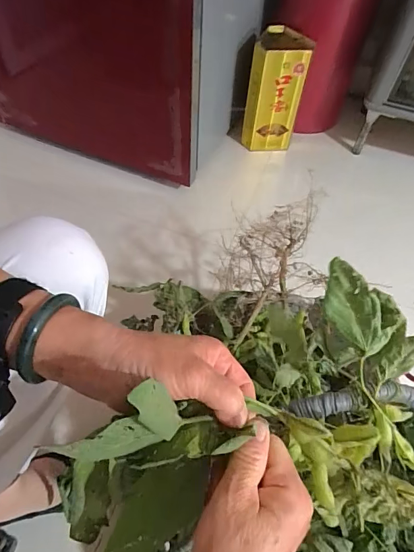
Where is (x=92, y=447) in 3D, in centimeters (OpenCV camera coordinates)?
(-6.8, 10.2, 23.1)

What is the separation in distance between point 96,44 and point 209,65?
0.347 metres

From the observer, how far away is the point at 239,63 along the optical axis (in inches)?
44.58

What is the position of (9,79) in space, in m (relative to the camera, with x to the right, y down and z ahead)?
(-0.628, -0.622, 1.236)

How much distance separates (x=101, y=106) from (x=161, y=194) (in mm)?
485

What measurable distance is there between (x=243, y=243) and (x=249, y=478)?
442mm

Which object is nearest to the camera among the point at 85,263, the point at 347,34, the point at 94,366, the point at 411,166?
the point at 94,366

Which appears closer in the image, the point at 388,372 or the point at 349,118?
the point at 388,372

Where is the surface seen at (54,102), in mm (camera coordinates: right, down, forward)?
(-503, -572, 1283)

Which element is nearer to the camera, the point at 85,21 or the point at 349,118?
the point at 85,21

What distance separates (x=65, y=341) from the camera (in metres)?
0.269

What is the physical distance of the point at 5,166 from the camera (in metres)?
1.048

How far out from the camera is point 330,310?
0.304 metres

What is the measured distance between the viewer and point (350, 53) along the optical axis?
1100 millimetres

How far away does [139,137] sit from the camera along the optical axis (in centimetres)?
128.8

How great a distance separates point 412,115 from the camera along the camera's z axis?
102.5 cm

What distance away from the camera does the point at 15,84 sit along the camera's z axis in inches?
49.19

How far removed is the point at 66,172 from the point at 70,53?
1.320 feet

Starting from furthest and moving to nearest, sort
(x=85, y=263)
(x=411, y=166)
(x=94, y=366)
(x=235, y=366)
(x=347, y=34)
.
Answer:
(x=411, y=166), (x=347, y=34), (x=85, y=263), (x=235, y=366), (x=94, y=366)

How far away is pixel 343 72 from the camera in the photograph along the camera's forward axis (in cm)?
113.2

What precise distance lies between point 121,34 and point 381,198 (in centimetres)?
85.6

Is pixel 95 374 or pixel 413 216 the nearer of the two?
pixel 95 374

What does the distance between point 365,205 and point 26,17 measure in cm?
109.8
